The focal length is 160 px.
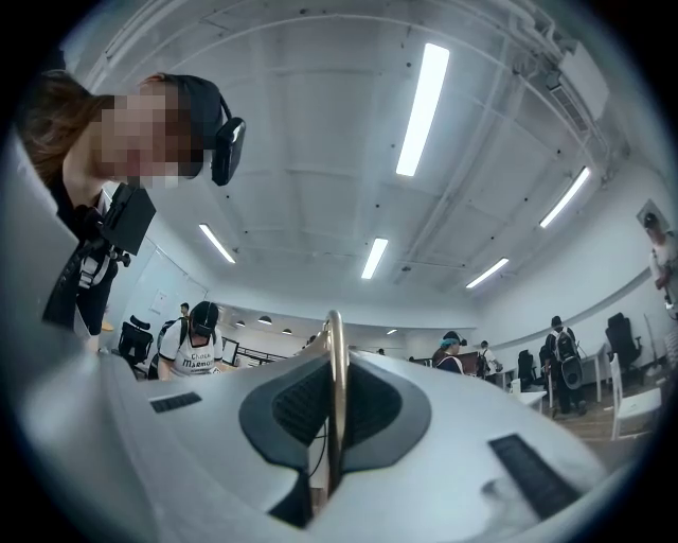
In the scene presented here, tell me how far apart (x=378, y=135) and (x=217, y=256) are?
15.927ft

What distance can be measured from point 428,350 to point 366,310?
11.247ft

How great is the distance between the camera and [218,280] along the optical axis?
13.746ft

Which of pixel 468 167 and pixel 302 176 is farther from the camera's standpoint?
pixel 302 176

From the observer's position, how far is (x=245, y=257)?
4264mm

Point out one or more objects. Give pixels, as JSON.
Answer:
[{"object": "thin brass rod", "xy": [335, 361]}]

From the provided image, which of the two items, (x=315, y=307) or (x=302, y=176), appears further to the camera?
(x=315, y=307)

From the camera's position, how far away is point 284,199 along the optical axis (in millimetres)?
2829

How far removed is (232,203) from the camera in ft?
9.427

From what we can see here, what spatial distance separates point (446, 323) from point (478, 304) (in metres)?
1.335

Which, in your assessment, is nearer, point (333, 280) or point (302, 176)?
point (302, 176)

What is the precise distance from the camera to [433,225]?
2624mm

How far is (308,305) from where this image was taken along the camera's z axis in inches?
158.63

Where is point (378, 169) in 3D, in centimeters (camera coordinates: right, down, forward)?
(57.1, -150.3, 210.1)

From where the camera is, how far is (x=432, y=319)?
3893 millimetres

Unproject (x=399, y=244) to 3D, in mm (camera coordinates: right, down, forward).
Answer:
(1312, -569, 3355)

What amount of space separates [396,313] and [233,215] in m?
4.673

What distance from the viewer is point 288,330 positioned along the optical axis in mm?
5848
